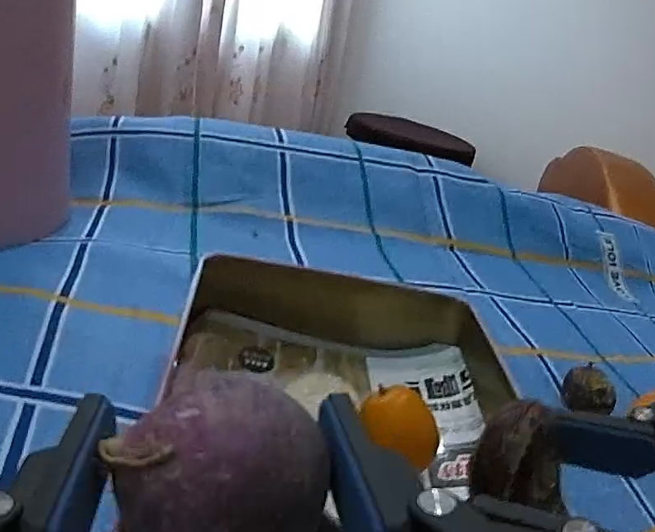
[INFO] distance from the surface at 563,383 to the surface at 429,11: 100 inches
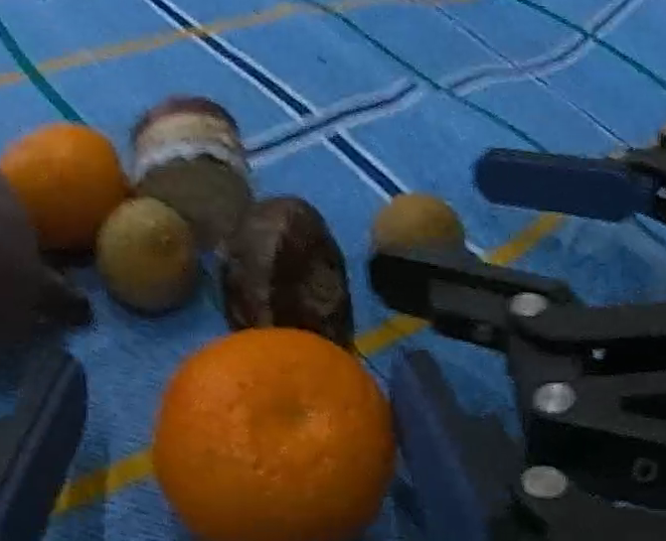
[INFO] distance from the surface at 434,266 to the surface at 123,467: 3 inches
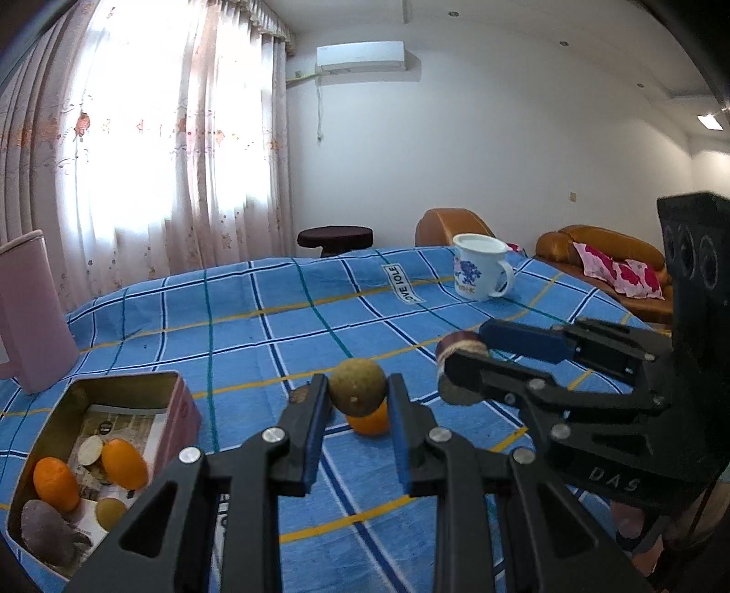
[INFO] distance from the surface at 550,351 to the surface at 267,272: 16 inches
